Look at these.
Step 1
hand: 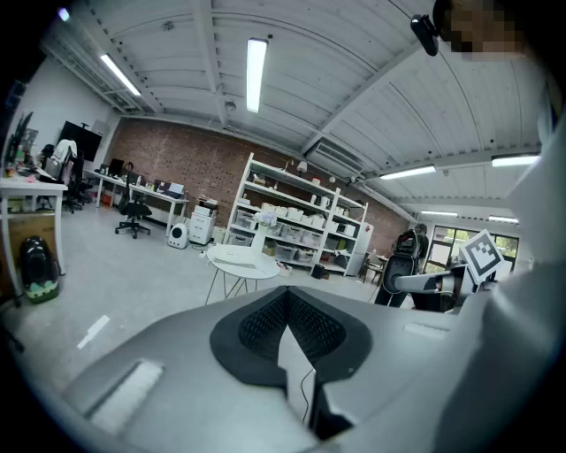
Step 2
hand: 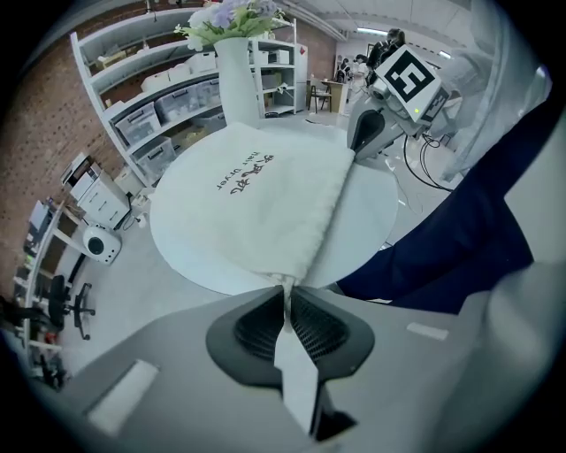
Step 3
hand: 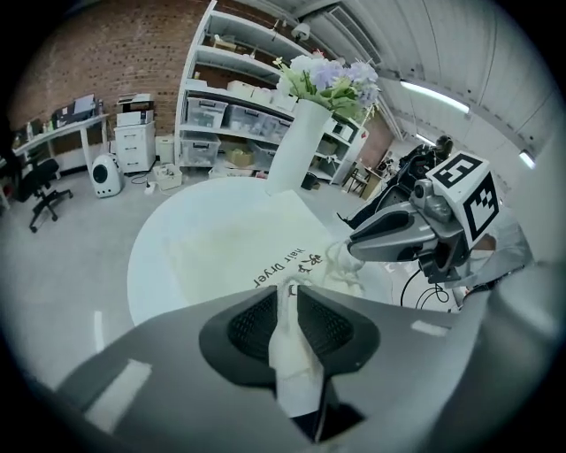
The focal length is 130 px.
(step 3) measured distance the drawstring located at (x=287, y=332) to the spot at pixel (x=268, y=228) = 0.17m
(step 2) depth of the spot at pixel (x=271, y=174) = 0.18m
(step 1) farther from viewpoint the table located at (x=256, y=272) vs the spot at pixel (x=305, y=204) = the spot at pixel (x=305, y=204)
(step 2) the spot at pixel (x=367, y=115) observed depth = 0.16m
